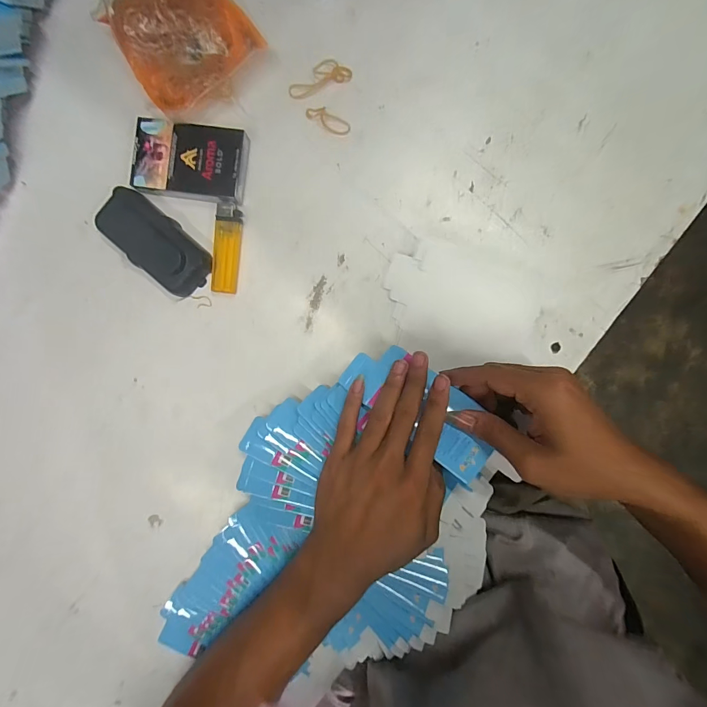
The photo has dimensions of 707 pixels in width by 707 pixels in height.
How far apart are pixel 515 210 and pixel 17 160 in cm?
46.3

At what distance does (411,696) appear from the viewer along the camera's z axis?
263 millimetres

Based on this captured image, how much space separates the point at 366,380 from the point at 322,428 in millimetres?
56

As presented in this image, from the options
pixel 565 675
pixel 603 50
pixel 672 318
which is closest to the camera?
pixel 565 675

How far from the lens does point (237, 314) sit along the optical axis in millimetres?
345

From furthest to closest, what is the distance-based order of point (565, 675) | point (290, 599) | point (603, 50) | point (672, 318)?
point (672, 318), point (603, 50), point (290, 599), point (565, 675)

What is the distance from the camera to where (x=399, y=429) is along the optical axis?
0.921 ft

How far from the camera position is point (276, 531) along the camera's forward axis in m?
0.32

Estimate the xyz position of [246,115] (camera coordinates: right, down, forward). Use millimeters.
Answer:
(-98, -218, 331)

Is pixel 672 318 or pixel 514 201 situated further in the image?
pixel 672 318

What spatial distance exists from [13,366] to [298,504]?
305 mm

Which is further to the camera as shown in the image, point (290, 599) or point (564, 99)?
point (564, 99)

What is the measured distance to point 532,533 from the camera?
368 mm

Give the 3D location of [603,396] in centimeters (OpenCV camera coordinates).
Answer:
(65.7, 11.4, 95.0)

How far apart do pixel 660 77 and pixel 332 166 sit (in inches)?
11.81

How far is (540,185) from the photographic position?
0.33 meters

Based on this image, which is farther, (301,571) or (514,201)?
(514,201)

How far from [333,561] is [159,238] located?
299mm

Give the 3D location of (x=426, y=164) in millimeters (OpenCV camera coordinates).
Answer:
(67, -174, 333)

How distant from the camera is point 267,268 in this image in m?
0.34

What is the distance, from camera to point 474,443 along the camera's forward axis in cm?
28.3

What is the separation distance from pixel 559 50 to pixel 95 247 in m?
0.46

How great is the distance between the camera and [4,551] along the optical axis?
35.7 cm
